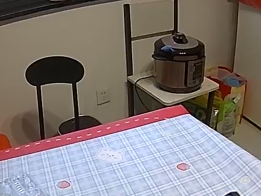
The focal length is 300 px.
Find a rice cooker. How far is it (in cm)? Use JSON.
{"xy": [179, 63], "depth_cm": 143.4}
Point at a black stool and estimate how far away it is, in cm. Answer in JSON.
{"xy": [55, 70], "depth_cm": 121.9}
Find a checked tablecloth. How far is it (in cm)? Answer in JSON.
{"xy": [138, 162], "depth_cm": 68.9}
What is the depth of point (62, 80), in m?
1.238
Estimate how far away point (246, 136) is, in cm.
184.5
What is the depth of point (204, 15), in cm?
183.3
